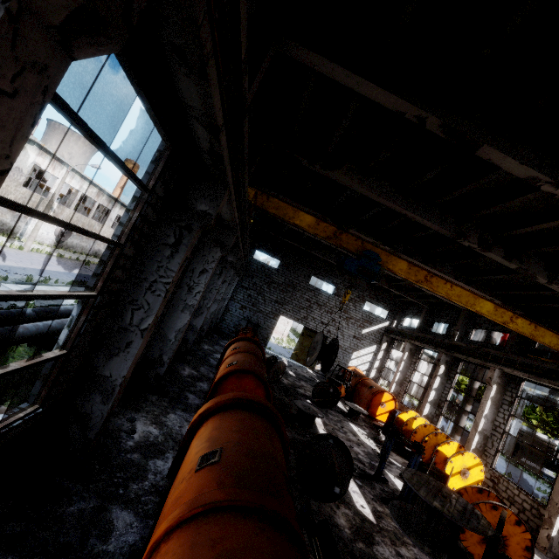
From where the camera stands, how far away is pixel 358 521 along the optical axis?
311 inches

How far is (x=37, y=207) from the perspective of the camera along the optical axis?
101 feet

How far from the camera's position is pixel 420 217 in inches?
439

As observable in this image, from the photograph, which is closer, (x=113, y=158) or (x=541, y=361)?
(x=113, y=158)

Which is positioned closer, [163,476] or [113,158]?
[113,158]

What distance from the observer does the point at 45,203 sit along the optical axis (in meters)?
31.5

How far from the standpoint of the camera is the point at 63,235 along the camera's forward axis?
118 feet

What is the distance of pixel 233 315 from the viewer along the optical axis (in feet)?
92.0

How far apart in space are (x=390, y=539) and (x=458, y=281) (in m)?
13.1

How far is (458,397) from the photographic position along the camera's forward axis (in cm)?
6162

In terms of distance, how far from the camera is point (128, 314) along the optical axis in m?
5.61

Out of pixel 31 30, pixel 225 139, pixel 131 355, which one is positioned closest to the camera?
pixel 31 30

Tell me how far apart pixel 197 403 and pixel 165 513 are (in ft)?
22.5

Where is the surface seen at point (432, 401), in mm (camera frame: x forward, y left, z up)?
(20141, -11046, -8780)

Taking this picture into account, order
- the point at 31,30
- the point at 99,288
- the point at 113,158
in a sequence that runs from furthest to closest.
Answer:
the point at 99,288 > the point at 113,158 > the point at 31,30

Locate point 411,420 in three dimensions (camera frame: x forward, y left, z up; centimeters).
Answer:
(1625, -769, -820)

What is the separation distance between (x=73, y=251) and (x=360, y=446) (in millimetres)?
43292

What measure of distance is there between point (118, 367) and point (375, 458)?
12.6 m

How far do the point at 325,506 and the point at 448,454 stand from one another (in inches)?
364

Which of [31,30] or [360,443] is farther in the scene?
[360,443]

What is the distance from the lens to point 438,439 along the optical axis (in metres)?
14.5

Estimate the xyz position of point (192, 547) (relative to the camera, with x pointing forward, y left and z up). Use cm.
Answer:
(294, 91, -282)

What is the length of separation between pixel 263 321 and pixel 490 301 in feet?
63.9
